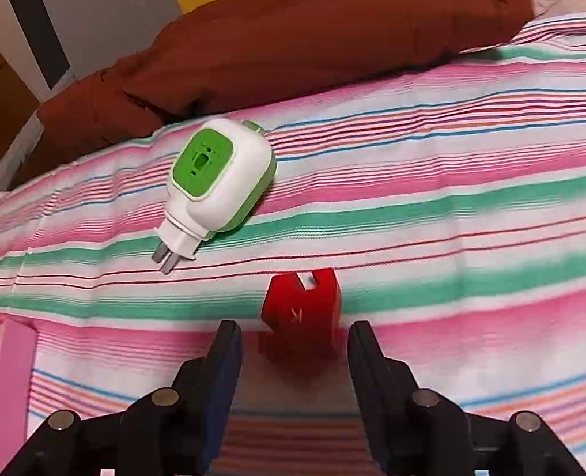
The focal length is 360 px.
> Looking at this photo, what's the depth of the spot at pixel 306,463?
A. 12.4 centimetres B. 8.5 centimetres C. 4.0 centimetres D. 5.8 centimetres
A
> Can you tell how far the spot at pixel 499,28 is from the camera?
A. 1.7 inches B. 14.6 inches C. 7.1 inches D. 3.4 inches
C
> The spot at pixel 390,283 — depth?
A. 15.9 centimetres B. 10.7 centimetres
A
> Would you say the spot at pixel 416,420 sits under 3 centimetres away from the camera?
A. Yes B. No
B
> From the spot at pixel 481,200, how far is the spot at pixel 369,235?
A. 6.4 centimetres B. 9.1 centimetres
A
